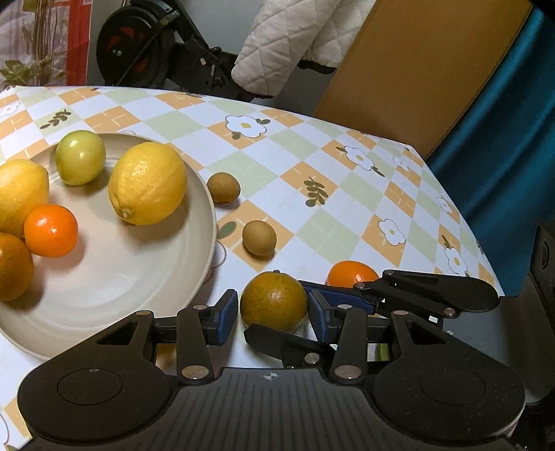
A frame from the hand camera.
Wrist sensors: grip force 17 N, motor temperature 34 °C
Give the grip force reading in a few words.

17 N

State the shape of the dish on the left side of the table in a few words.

Round and shallow

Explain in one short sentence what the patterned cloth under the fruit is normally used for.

It is used to cover and protect a table.

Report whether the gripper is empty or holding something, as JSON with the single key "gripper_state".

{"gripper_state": "holding something"}

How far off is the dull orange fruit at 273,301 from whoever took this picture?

It's roughly 14.0 cm from the lens.

